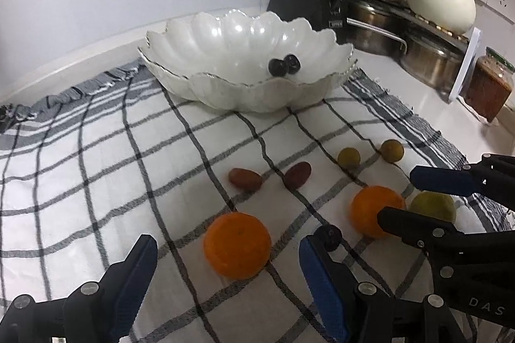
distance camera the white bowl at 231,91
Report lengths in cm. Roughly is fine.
Roughly 22 cm.
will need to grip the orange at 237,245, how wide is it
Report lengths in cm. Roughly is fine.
Roughly 4 cm.
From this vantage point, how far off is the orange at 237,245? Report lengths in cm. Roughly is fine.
Roughly 15 cm.
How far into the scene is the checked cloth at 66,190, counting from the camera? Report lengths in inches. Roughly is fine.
Roughly 9 in.
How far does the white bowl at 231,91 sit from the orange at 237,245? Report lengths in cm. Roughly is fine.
Roughly 14 cm.
